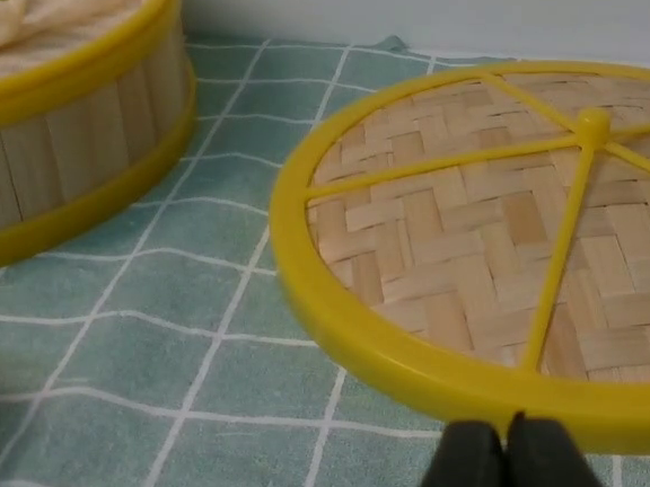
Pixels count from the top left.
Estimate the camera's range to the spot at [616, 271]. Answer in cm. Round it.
Close to 35cm.
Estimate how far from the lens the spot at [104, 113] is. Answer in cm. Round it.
The depth is 43cm.
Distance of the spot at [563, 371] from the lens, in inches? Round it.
It's roughly 13in from the lens.
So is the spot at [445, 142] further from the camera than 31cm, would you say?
Yes.
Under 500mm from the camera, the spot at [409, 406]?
Yes.
